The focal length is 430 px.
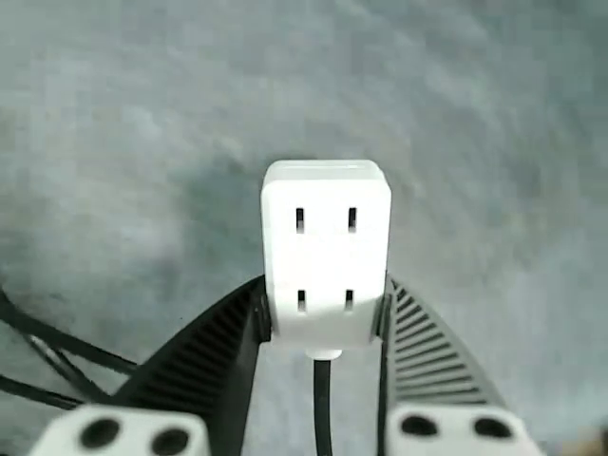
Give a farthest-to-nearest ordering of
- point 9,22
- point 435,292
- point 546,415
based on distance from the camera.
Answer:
1. point 546,415
2. point 435,292
3. point 9,22

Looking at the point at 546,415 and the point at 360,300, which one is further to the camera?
the point at 546,415

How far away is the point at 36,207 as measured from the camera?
135 millimetres

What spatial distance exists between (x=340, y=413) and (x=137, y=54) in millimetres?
166

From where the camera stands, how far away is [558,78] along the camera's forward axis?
0.12 meters

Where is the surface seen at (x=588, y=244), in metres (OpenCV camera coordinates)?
(0.104, 0.005, 0.157)

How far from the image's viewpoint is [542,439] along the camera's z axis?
222 mm

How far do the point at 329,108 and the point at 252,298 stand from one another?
0.06 metres

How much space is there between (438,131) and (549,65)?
35 mm

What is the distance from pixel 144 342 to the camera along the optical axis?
166mm

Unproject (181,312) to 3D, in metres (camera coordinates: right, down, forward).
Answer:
(-0.045, 0.031, 0.160)

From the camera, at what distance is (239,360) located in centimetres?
9.7

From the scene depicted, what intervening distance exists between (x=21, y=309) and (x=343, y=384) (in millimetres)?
129

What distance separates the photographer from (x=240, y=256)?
14.9cm

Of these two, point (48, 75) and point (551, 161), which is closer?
point (48, 75)

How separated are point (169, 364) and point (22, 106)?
0.09 meters

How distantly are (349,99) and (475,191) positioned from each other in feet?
0.18

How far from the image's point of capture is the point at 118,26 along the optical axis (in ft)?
0.36

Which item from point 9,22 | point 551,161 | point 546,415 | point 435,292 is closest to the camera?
point 9,22

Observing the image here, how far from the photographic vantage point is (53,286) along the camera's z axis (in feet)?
0.49

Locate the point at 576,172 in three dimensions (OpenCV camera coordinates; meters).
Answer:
(0.089, -0.019, 0.141)

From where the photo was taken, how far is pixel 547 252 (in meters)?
0.16

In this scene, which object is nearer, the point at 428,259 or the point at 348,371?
the point at 428,259
